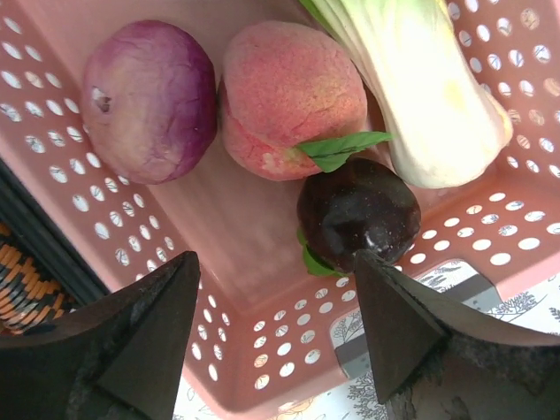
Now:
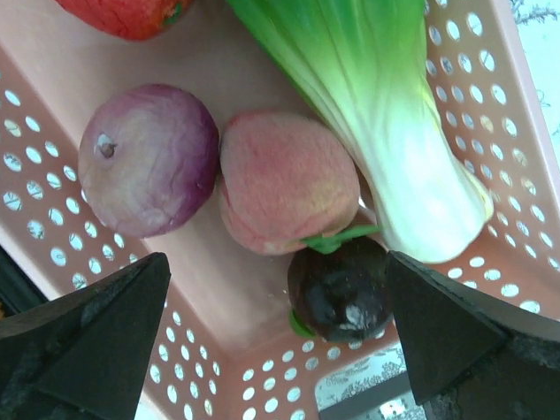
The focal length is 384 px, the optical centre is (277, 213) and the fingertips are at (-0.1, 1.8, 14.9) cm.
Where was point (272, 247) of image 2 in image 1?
[272, 160]
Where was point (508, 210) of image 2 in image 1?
[529, 129]
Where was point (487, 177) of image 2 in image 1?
[506, 95]
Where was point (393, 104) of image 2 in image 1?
[404, 2]
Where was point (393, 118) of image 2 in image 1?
[404, 17]
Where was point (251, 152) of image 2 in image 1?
[252, 46]
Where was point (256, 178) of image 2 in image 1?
[255, 67]
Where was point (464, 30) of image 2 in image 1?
out of view
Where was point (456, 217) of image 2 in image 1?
[471, 128]
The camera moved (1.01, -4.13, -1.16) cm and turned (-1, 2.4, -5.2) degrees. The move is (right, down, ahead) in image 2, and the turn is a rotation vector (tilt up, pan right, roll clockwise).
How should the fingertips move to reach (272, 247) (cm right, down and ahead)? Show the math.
In image 1: (272, 160)
Lens distortion: small
Corrected for the turn = (272, 160) rotated by (1, -2.4, 5.2) degrees = (261, 152)
Disparity in y = 152 - 247 = -95 px
Pixels from centre = 152 - 213 = -61 px
Depth = (focal length * move down - pixels from centre * move ahead) / disparity = (384 * (-4.13) - (-61) * (-1.16)) / (-95) = (-1585.92 - 70.76) / (-95) = -1656.68 / (-95) = 17.4 cm
Right of the camera = (x - centre x) * depth / focal length = (272 - 277) * 17.4 / 384 = -0.2 cm
Down from the camera = (y - centre y) * depth / focal length = (247 - 213) * 17.4 / 384 = 1.5 cm
Offset = (right, down, depth) - fingertips = (-0.2, 1.5, 17.4) - (-0.1, 1.8, 14.9) = (-0.1, -0.3, 2.5) cm
Between the fingers? no
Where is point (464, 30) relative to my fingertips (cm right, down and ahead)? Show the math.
In image 1: out of view, so can't triangulate
Depth by eye ≈ 15.4 cm
Right of the camera = (x - centre x) * depth / focal length = (464 - 277) * 15.4 / 384 = 7.5 cm
Down from the camera = (y - centre y) * depth / focal length = (30 - 213) * 15.4 / 384 = -7.3 cm
Offset = (right, down, depth) - fingertips = (7.5, -7.3, 15.4) - (-0.1, 1.8, 14.9) = (7.6, -9.1, 0.5) cm
Between the fingers? no
